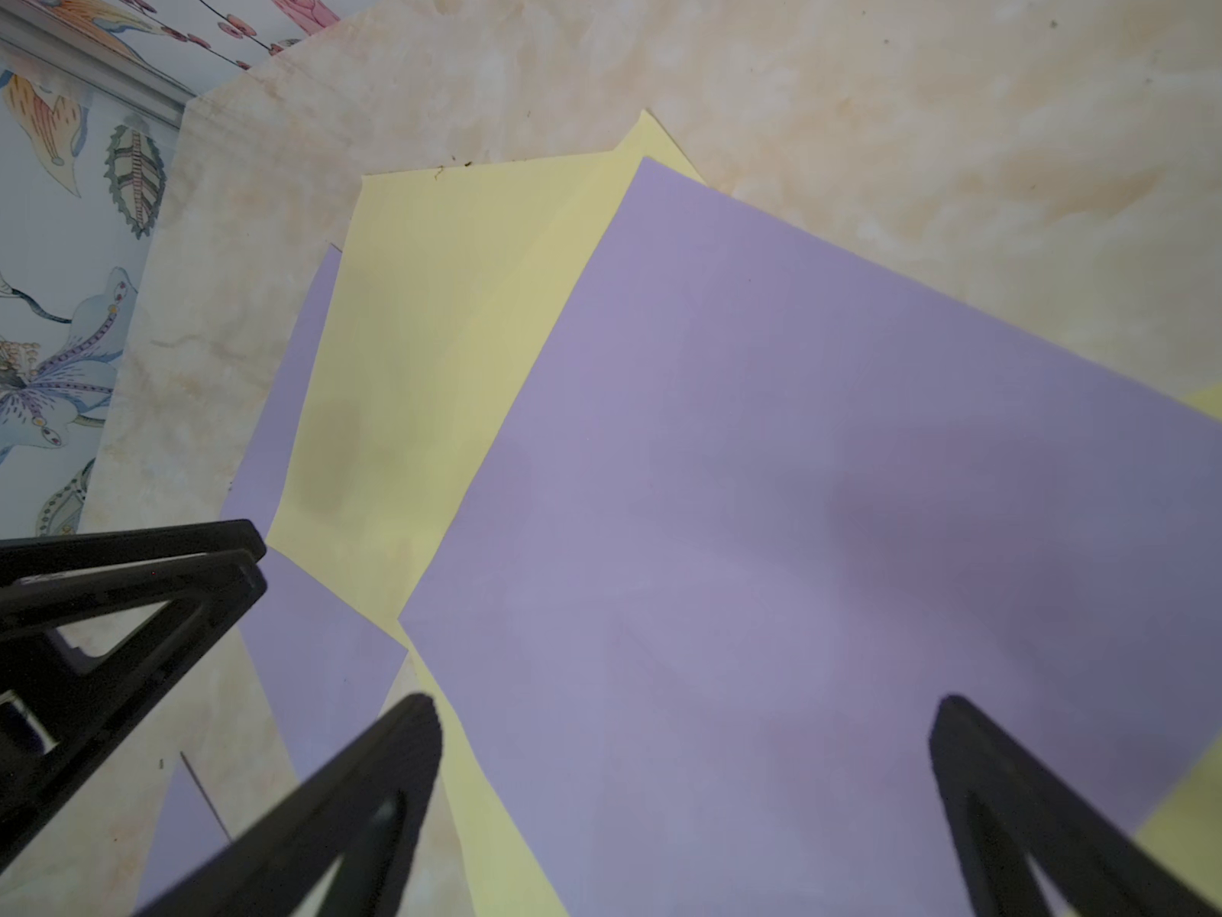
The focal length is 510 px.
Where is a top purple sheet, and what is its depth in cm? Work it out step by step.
Location: (816, 504)
Opposite edges: (478, 472), (1162, 795)
Size in the image = sqrt((1162 - 478)**2 + (795 - 472)**2) = 756 px
True size ~ 20.8 cm
Depth = focal length * true size / size in the image = 510 * 20.8 / 756 = 14.0 cm
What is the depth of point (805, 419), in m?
0.142
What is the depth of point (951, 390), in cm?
12.6
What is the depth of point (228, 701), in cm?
27.7
